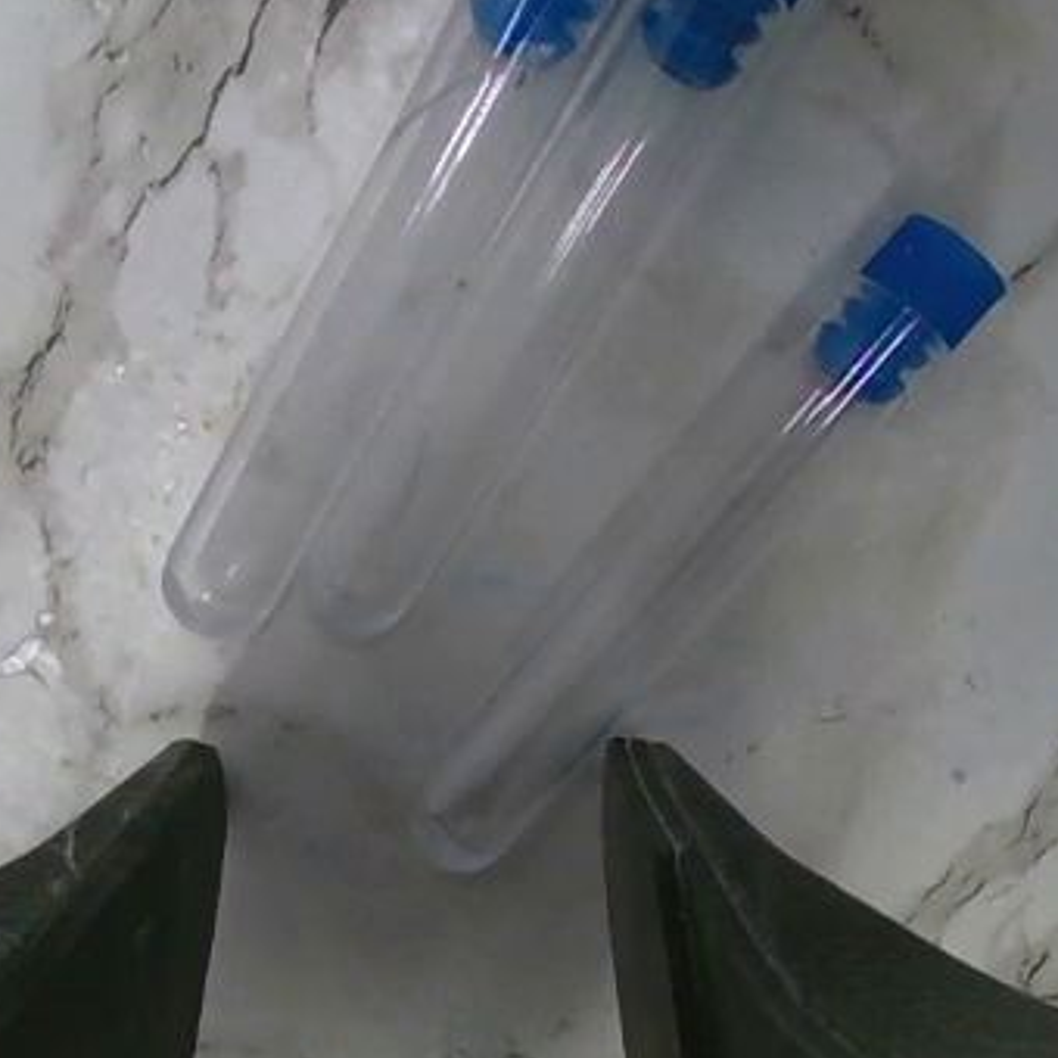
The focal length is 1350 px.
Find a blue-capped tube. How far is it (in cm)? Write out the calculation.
Location: (496, 88)
Edge pixels: (352, 203), (473, 266)
Size in pixels = √((473 − 352)² + (266 − 203)²) = 136 px
Actual size ≈ 1.4 cm
Distance = focal length × actual size / size in pixels = 1350 × 1.4 / 136 = 13.9 cm
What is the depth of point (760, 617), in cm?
15.0
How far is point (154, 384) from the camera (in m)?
0.14
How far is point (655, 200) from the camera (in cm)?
14.1
